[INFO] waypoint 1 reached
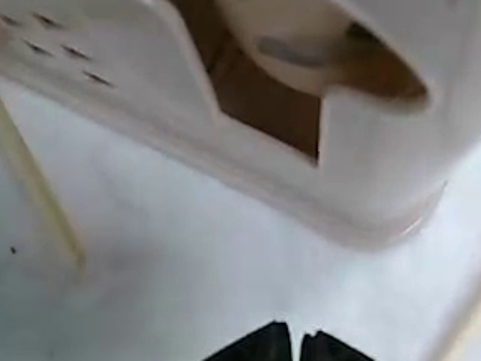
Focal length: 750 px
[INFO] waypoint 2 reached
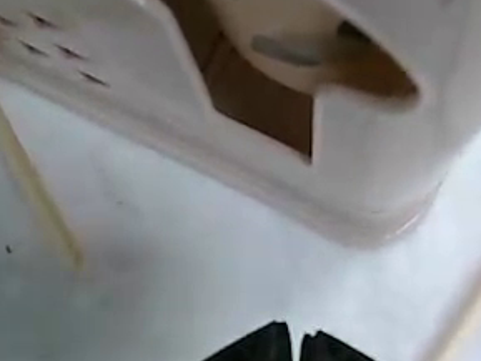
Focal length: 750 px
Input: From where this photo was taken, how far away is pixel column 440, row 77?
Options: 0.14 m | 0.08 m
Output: 0.08 m
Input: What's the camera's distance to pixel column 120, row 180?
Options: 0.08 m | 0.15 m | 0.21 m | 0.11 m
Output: 0.21 m
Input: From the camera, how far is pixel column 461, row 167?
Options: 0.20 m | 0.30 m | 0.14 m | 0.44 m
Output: 0.20 m
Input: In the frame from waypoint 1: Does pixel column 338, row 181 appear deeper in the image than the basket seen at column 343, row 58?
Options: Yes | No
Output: Yes
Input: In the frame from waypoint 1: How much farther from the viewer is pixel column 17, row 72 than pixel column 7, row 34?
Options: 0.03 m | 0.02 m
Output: 0.03 m
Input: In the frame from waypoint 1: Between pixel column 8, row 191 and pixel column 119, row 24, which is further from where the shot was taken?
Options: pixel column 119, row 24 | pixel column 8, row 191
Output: pixel column 8, row 191
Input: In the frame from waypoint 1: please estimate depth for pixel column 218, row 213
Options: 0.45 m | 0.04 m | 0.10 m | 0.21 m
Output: 0.21 m
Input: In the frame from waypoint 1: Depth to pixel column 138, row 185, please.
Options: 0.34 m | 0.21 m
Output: 0.21 m
